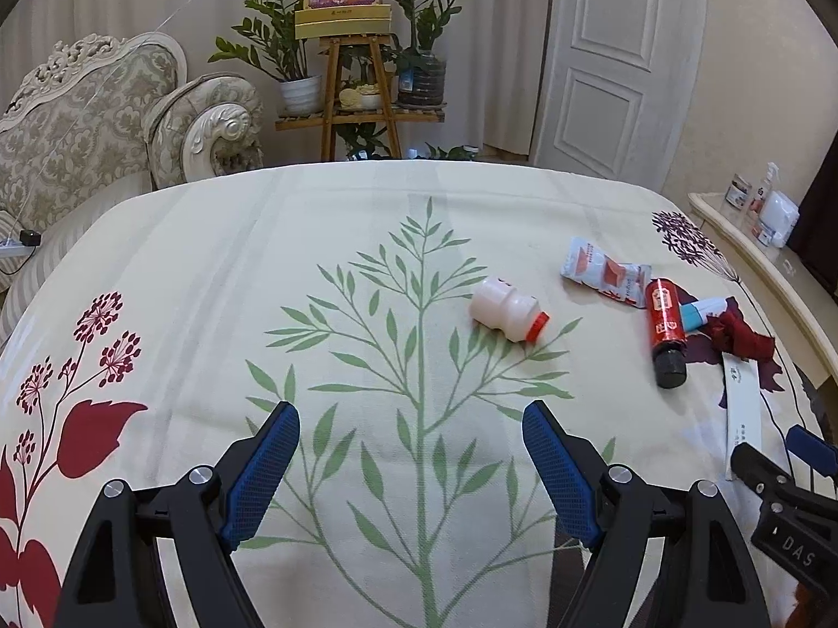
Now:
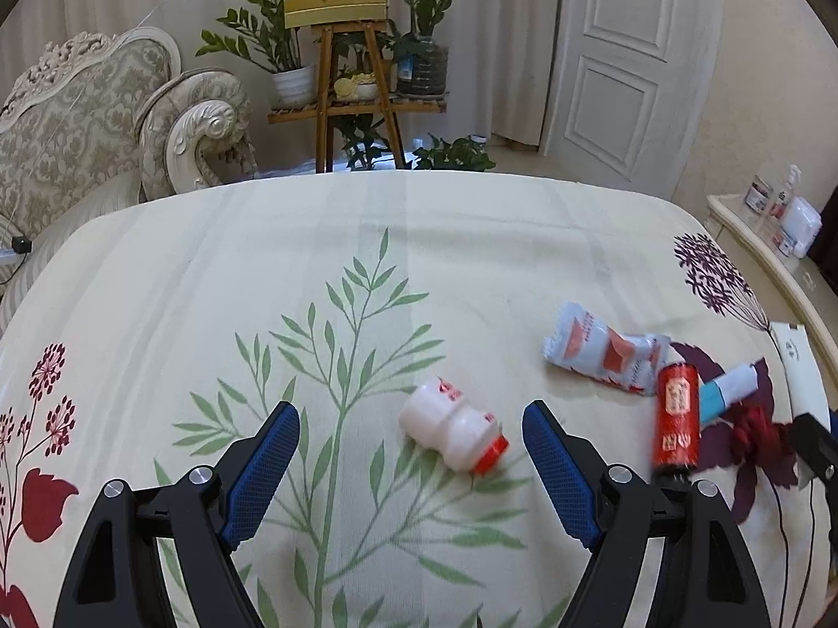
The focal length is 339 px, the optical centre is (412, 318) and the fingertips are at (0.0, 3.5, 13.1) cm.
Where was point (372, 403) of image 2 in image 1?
[442, 304]
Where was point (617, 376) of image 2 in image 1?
[615, 289]
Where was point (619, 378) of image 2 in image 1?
[617, 291]
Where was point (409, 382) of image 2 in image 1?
[467, 291]
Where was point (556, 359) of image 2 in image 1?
[571, 274]
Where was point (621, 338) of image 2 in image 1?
[615, 263]
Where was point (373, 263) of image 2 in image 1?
[423, 220]
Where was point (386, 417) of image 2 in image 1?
[454, 312]
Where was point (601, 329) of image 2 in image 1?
[600, 254]
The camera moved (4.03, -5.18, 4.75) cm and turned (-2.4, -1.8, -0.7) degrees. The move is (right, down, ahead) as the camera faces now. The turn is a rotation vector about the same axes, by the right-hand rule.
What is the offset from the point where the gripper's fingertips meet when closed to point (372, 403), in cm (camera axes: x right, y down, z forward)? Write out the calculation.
Match in image 1: (442, 304)
Lens distortion: small
Corrected for the turn = (442, 304) rotated by (2.4, 1.8, 0.7) degrees = (453, 290)
Shift in y = 290 − 403 = -113 px
Pixels from centre = 290 − 318 = -28 px
Depth = (focal length × move down − pixels from centre × move ahead) / shift = (339 × (-5.18) − (-28) × 4.75) / (-113) = (-1756.02 − (-133)) / (-113) = -1623.02 / (-113) = 14.4 cm
Right of the camera = (x − centre x) × depth / focal length = (372 − 412) × 14.4 / 339 = -1.7 cm
Down from the camera = (y − centre y) × depth / focal length = (403 − 318) × 14.4 / 339 = 3.6 cm
From the fingertips = (right, down, depth) − fingertips = (-1.7, 3.6, 14.4) − (0.0, 3.5, 13.1) = (-1.7, 0.1, 1.3) cm
Is that point where the fingertips would close? maybe
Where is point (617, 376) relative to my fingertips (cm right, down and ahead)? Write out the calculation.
Match in image 1: (615, 289)
Lens distortion: too large to triangulate
Depth by eye ≈ 13.7 cm
Right of the camera ≈ 9.6 cm
Down from the camera ≈ 2.7 cm
From the fingertips = (right, down, depth) − fingertips = (9.6, 2.7, 13.7) − (0.0, 3.5, 13.1) = (9.6, -0.8, 0.6) cm
Is that point where the fingertips would close? no
